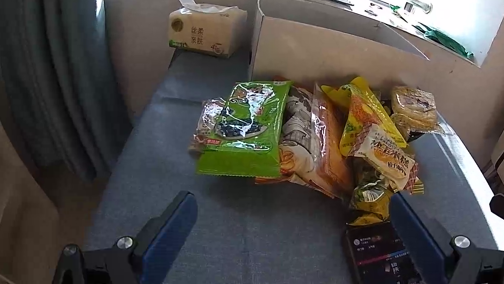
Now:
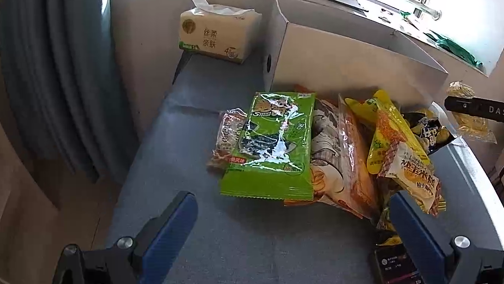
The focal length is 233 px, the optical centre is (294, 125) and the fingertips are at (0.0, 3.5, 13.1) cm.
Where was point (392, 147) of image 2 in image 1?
[364, 129]
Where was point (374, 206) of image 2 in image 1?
[347, 187]
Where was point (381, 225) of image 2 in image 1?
[351, 205]
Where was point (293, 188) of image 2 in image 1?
[261, 166]
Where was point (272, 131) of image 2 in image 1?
[247, 116]
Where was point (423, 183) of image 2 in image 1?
[395, 163]
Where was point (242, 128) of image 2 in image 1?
[220, 113]
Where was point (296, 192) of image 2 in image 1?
[263, 170]
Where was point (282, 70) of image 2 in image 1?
[261, 61]
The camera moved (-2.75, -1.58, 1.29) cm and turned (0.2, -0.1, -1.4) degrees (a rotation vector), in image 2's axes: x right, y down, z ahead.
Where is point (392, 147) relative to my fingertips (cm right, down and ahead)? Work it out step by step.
Same point in image 1: (364, 129)
Lens distortion: too large to triangulate
Depth by eye: about 22.8 cm
Right of the camera: about 10.3 cm
Down from the camera: about 2.3 cm
Offset = (right, down, depth) - fingertips = (10.3, 2.3, 22.8) - (0.0, 3.5, 13.1) = (10.3, -1.2, 9.7) cm
Between the fingers? no
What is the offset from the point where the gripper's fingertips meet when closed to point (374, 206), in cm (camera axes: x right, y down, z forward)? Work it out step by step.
Same point in image 1: (347, 187)
Lens distortion: too large to triangulate
Depth by eye: about 20.4 cm
Right of the camera: about 7.6 cm
Down from the camera: about 7.7 cm
Offset = (right, down, depth) - fingertips = (7.6, 7.7, 20.4) - (0.0, 3.5, 13.1) = (7.6, 4.2, 7.3) cm
Between the fingers? no
